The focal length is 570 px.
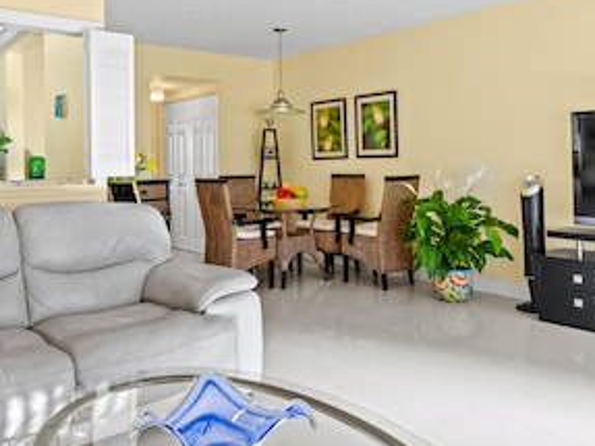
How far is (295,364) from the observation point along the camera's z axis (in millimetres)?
3302

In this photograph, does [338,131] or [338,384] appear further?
[338,131]

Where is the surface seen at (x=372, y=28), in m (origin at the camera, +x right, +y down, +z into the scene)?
(0.74, -1.96, 5.53)

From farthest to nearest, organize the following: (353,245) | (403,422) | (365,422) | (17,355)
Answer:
(353,245) → (403,422) → (17,355) → (365,422)

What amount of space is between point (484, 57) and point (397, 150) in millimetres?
1284

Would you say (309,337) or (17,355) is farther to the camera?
(309,337)

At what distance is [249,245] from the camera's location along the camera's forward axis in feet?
16.8

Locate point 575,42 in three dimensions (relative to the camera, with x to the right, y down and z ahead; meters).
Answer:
(2.12, -1.40, 4.30)

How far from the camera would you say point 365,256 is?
5190 millimetres

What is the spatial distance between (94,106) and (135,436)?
2277 mm

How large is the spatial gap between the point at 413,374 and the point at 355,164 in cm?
347

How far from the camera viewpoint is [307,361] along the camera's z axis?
10.9 ft

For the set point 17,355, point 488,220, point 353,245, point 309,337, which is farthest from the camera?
point 353,245

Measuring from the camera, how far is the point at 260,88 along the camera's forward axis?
722 cm

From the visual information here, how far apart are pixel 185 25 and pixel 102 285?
3.41 meters

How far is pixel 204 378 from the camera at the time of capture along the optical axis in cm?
176

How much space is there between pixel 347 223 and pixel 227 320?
10.3ft

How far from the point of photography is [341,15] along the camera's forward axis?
5066mm

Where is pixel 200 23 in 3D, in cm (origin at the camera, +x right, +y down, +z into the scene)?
(-95, -194, 532)

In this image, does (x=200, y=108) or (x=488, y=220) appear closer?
(x=488, y=220)

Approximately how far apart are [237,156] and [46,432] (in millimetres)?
5688

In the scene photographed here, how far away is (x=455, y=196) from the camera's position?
528 cm

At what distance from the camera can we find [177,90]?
785 centimetres
